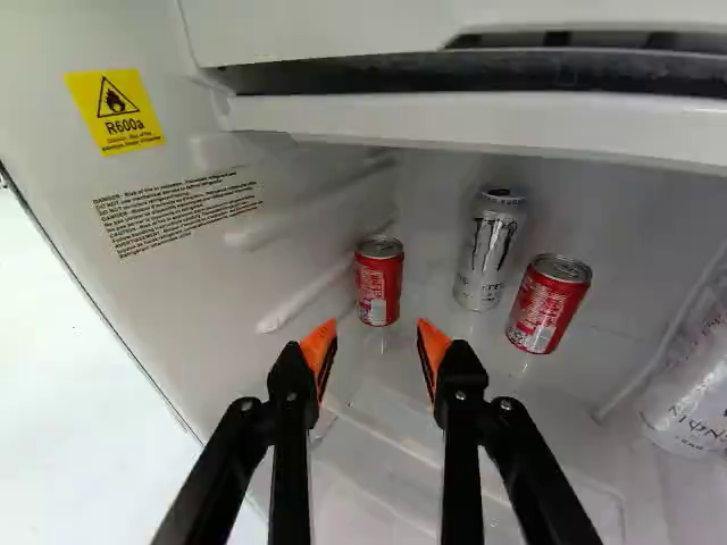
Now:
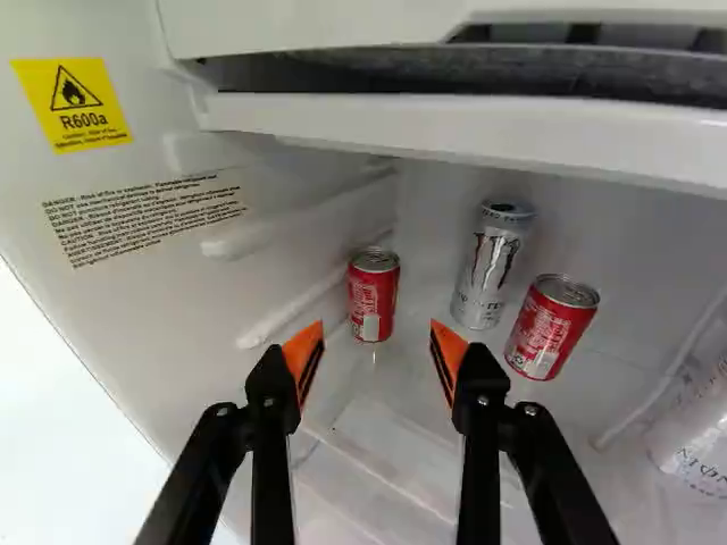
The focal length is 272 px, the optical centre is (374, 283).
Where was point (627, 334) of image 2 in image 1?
[622, 308]
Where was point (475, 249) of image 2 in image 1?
[474, 233]
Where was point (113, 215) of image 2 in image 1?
[151, 210]
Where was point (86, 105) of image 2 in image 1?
[126, 111]
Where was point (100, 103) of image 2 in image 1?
[137, 110]
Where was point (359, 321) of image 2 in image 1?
[367, 307]
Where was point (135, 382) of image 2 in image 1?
[173, 361]
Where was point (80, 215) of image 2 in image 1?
[124, 210]
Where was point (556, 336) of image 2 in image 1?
[552, 311]
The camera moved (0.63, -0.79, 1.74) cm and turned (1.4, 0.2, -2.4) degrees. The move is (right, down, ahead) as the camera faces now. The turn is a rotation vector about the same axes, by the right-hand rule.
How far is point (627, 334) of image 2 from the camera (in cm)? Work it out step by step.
Match in image 1: (622, 308)
Lens distortion: small
Without the rotation = (622, 308) rotated by (-1.4, -0.2, 2.4) degrees = (620, 325)
Shift in y = 325 − 334 = -9 px, too small to triangulate
Depth by eye ≈ 31.9 cm
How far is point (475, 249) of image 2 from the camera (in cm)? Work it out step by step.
Match in image 1: (474, 233)
Lens distortion: small
Without the rotation = (474, 233) rotated by (-1.4, -0.2, 2.4) degrees = (474, 244)
Shift in y = 244 − 249 = -5 px, too small to triangulate
Depth by eye ≈ 30.1 cm
